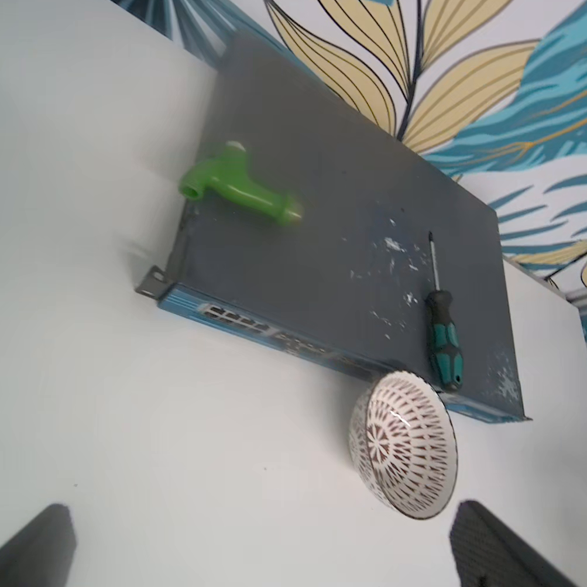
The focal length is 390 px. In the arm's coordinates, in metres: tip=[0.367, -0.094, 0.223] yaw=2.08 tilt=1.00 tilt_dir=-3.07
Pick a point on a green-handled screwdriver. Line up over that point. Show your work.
Green-handled screwdriver: pixel (447, 361)
Where the gripper would land: (84, 491)
Offset right in the picture ~ 0.302 m
Offset up in the picture ~ 0.103 m
Picture right, in the arm's axes = (cos(yaw), sin(yaw)) = (cos(2.08), sin(2.08)) = (-0.487, 0.873)
Picture up, in the arm's axes = (-sin(yaw), cos(yaw)) = (-0.873, -0.487)
Move = offset right * picture right + offset up * picture up = 0.302 * (-0.487, 0.873) + 0.103 * (-0.873, -0.487) = (-0.237, 0.213) m
Goal = tip + move = (0.367, -0.094) + (-0.237, 0.213) = (0.130, 0.119) m
Length of the move = sqrt((-0.237)**2 + 0.213**2) = 0.319 m
Already lined up (within 0.02 m)? 0.319 >= 0.02, so no
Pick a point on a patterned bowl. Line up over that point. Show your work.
Patterned bowl: pixel (400, 429)
Where the gripper would land: (84, 491)
Offset right in the picture ~ 0.282 m
Offset up in the picture ~ 0.046 m
Picture right, in the arm's axes = (cos(yaw), sin(yaw)) = (cos(2.08), sin(2.08)) = (-0.487, 0.873)
Picture up, in the arm's axes = (-sin(yaw), cos(yaw)) = (-0.873, -0.487)
Move = offset right * picture right + offset up * picture up = 0.282 * (-0.487, 0.873) + 0.046 * (-0.873, -0.487) = (-0.177, 0.224) m
Goal = tip + move = (0.367, -0.094) + (-0.177, 0.224) = (0.190, 0.130) m
Length of the move = sqrt((-0.177)**2 + 0.224**2) = 0.285 m
Already lined up (within 0.02 m)? 0.285 >= 0.02, so no
